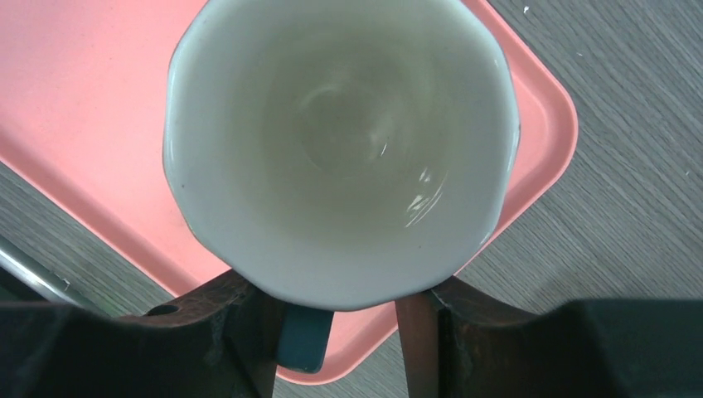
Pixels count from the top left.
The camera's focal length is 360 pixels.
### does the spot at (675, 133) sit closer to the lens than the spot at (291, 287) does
No

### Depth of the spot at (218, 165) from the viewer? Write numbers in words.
Three inches

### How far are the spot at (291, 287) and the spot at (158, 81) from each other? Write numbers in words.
Six inches

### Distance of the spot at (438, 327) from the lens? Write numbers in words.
Three inches

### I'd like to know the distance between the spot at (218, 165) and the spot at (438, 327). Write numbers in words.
Two inches

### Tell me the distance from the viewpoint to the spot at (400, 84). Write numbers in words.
Four inches

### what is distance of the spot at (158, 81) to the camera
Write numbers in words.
Seven inches

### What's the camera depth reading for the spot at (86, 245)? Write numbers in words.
Eight inches

